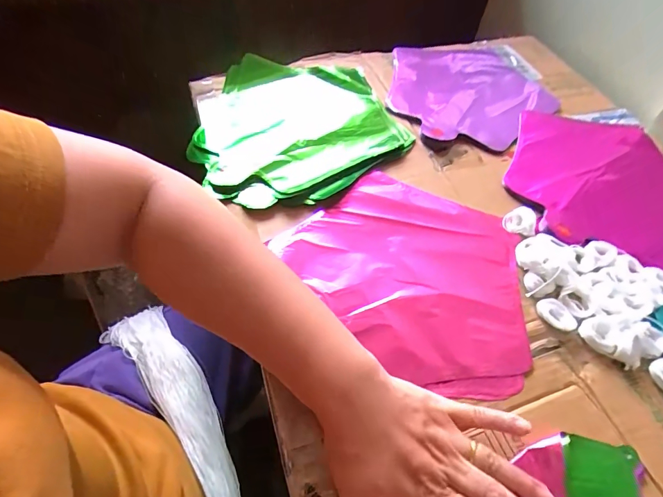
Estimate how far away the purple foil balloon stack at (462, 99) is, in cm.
56.7
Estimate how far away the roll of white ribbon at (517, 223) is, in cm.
40.6
